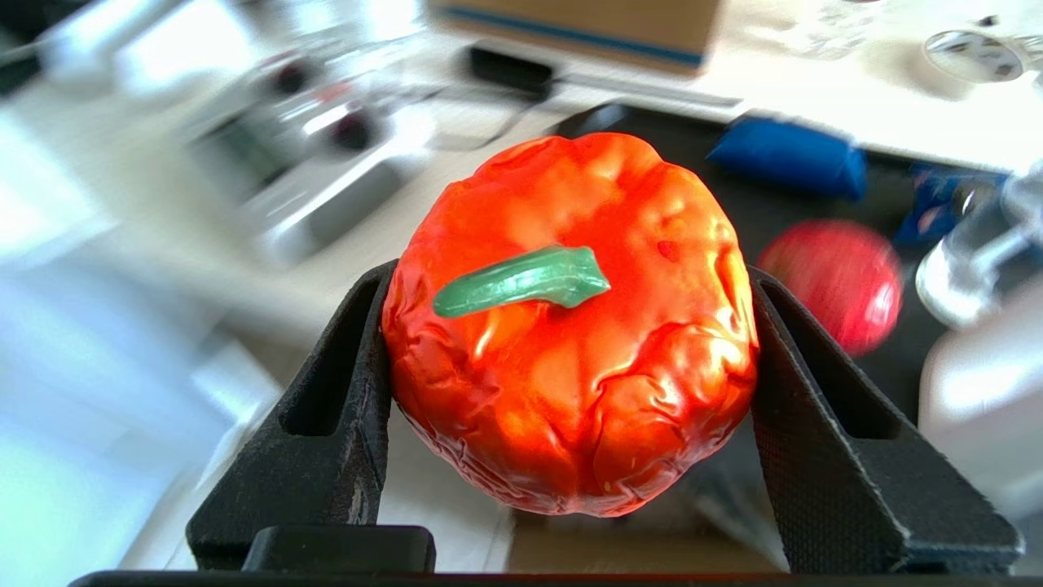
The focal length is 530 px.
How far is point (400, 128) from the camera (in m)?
0.420
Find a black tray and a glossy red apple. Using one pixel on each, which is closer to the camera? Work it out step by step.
Black tray: at (766, 209), depth ≈ 42.9 cm
Glossy red apple: at (831, 259), depth ≈ 31.3 cm
Compare the depths: 31.3 < 42.9
Closer to the camera: glossy red apple
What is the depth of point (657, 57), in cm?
51.2
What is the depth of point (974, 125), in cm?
49.9
